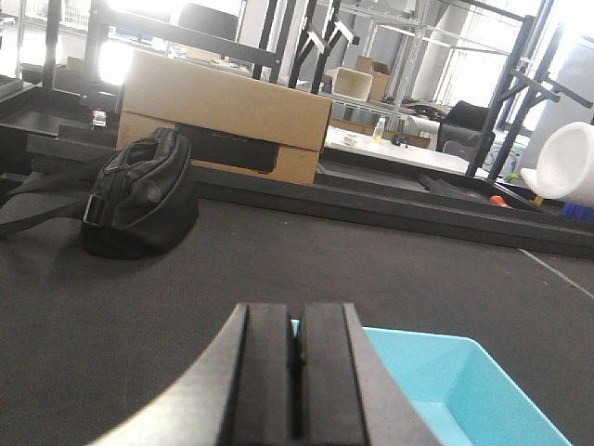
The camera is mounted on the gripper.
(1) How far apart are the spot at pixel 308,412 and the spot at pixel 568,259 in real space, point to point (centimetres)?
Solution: 145.5 centimetres
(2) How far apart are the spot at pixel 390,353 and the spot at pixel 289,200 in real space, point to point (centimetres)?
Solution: 59.8 centimetres
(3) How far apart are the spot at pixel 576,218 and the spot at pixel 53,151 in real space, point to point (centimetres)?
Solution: 165.4 centimetres
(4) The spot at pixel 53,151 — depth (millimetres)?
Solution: 968 millimetres
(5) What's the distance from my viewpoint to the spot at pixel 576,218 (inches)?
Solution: 63.7 inches
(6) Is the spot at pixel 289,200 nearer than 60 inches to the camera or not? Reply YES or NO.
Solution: YES
